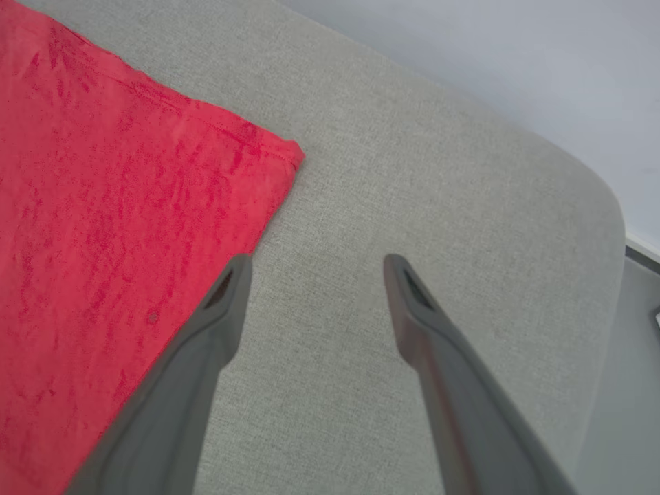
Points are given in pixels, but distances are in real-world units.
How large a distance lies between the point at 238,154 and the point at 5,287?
196 millimetres

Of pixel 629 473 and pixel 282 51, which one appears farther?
pixel 629 473

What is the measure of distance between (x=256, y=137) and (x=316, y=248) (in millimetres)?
105

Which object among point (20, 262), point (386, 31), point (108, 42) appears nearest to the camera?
point (20, 262)

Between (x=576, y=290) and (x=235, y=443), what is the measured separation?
33.0cm

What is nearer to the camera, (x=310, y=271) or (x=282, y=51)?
(x=310, y=271)

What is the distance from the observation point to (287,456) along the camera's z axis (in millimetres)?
250

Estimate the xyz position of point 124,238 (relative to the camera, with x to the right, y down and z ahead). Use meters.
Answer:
(-0.154, -0.007, 0.242)

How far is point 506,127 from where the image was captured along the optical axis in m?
0.352

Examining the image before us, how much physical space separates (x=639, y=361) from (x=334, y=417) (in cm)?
82.4

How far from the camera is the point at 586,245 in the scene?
1.109ft

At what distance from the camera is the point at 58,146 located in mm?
245

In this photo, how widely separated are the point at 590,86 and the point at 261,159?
43.9cm

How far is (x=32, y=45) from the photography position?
25.6cm

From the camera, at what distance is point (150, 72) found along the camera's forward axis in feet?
0.895

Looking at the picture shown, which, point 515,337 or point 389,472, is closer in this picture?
point 389,472

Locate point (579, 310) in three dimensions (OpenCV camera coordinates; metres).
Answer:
(0.233, 0.059, 0.323)

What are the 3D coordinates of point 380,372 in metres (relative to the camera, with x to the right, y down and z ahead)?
(0.040, 0.099, 0.271)

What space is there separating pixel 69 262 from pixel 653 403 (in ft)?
3.476

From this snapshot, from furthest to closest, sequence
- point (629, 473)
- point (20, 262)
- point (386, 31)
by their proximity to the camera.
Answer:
1. point (629, 473)
2. point (386, 31)
3. point (20, 262)

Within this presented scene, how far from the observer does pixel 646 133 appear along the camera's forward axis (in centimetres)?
45.4

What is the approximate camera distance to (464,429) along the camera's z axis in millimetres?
63

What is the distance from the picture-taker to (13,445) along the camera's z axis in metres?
0.219
